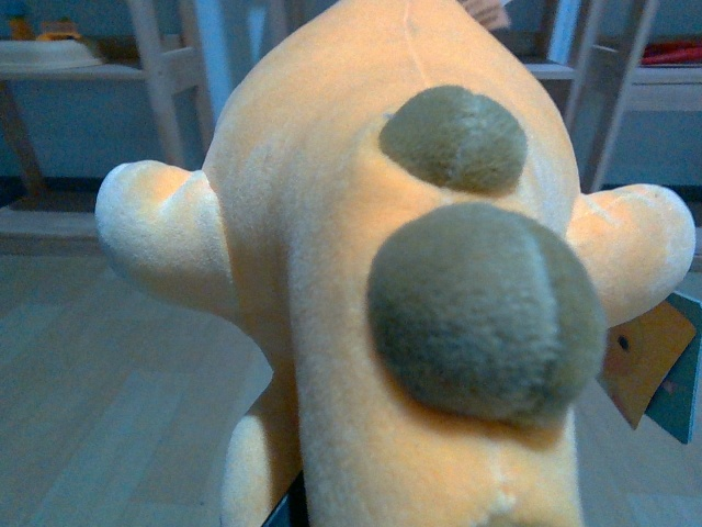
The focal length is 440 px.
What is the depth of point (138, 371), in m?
0.835
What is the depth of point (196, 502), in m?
0.610
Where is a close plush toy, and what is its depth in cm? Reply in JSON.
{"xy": [384, 216], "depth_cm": 5.7}
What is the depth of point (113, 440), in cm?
70.3
